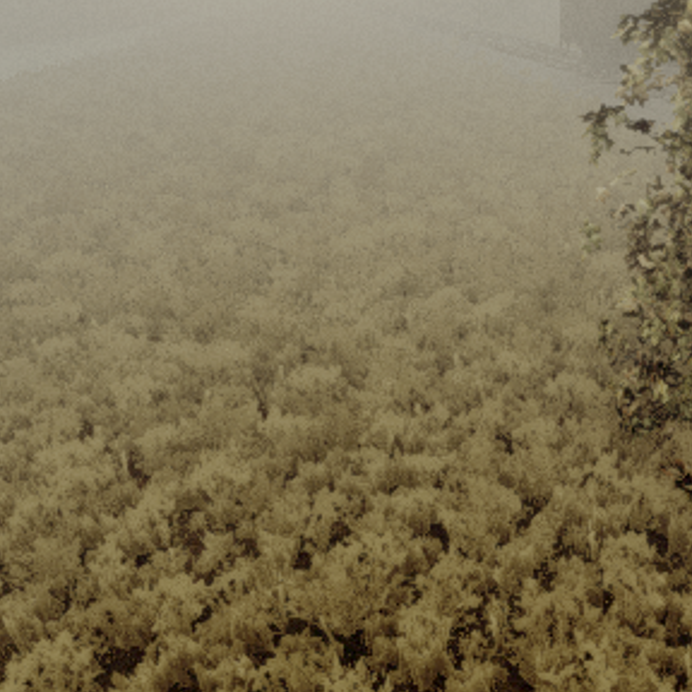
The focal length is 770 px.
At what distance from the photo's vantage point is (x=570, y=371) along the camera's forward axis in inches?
374

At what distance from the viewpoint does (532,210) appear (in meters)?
15.6

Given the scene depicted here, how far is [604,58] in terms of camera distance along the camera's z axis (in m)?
25.6

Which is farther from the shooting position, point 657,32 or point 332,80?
point 332,80

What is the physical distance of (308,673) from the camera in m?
5.35

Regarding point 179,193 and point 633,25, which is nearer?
point 633,25

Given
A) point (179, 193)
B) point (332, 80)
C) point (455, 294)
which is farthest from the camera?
point (332, 80)

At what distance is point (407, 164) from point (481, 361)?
9458mm

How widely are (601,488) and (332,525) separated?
2.70 m

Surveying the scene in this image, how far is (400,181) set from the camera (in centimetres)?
1748

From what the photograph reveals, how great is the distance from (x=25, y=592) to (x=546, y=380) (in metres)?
6.03

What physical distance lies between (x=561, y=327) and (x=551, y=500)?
3.44 m

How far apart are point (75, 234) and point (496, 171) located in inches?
340

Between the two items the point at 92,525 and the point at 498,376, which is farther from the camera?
the point at 498,376

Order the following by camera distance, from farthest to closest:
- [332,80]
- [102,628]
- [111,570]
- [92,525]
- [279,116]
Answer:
[332,80], [279,116], [92,525], [111,570], [102,628]

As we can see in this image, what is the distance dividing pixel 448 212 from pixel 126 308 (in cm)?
615

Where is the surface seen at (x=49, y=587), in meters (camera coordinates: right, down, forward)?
(-2.43, 2.07, 6.76)

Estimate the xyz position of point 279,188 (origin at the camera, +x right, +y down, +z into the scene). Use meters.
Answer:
(-1.24, -3.27, 17.46)

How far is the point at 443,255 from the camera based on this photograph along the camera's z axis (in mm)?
13183

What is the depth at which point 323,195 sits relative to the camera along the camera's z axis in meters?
17.1

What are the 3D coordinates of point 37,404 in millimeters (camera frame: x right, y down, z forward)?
(-3734, 809, 10322)

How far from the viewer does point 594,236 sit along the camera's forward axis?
25.6ft
